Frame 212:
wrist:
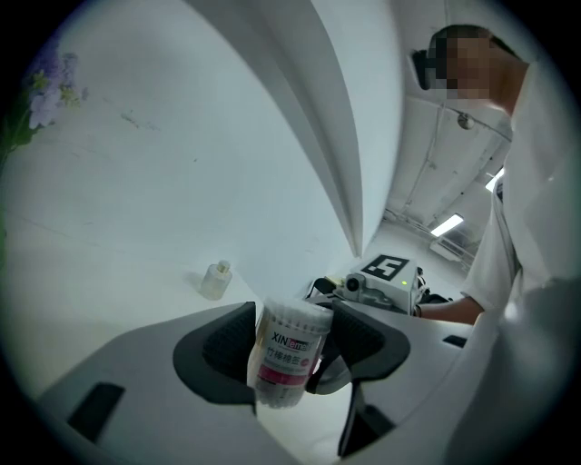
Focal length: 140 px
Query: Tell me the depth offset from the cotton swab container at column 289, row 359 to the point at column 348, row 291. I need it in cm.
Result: 8.4 centimetres
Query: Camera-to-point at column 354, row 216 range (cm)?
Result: 133.9 centimetres
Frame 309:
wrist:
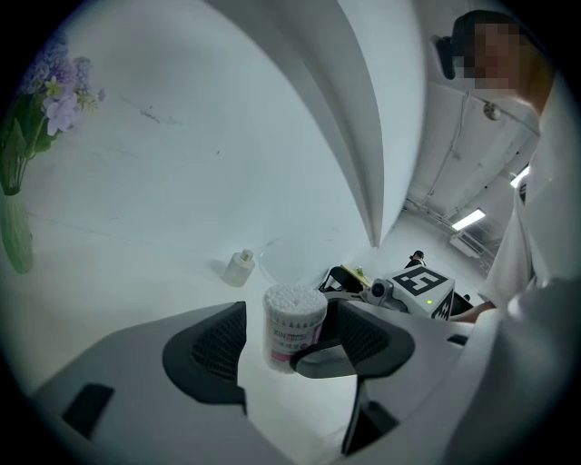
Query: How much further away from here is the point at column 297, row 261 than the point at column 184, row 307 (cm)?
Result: 64.2 centimetres
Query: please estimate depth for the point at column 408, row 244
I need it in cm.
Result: 344.4 centimetres
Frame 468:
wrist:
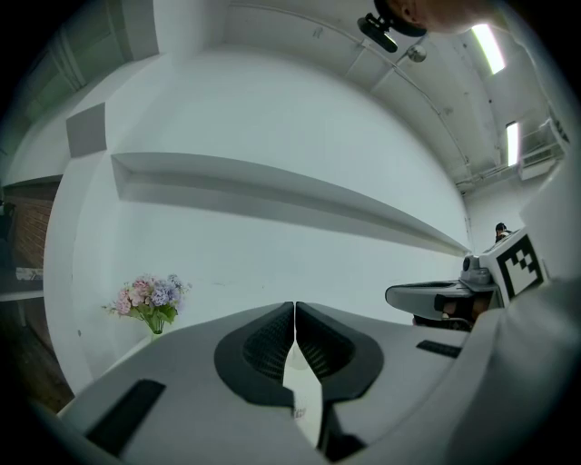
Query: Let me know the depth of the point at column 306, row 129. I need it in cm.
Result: 55.2 centimetres
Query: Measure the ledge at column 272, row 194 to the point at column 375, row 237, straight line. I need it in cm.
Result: 66.7 centimetres
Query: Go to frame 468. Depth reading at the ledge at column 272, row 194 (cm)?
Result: 61.9 centimetres
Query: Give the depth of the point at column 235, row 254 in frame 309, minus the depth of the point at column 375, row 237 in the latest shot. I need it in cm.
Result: -44.2 centimetres
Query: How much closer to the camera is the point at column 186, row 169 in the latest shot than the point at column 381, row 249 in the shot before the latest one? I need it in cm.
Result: 333.2 centimetres
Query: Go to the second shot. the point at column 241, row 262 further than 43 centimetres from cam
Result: no
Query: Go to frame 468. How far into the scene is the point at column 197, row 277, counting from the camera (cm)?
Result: 46.0 centimetres
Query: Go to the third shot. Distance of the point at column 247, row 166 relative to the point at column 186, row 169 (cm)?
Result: 27.5 centimetres
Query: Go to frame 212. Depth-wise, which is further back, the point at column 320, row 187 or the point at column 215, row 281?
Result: the point at column 320, row 187
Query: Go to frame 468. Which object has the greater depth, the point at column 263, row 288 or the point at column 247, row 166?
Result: the point at column 263, row 288
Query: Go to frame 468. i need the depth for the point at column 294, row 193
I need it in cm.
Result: 65.4 centimetres
